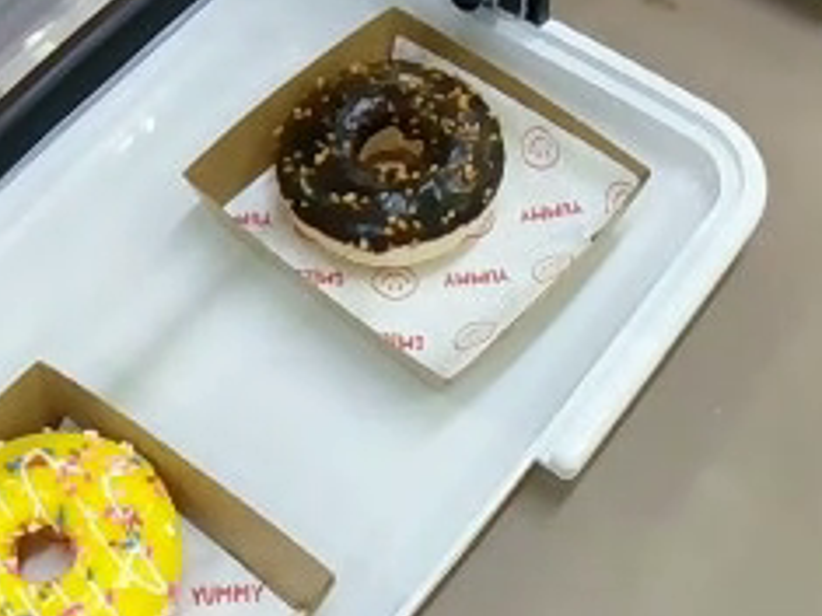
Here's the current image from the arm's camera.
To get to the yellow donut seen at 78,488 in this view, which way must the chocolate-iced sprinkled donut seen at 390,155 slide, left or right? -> left
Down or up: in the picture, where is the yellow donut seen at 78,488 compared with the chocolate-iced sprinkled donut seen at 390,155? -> down
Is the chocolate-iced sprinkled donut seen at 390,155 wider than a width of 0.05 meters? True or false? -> true
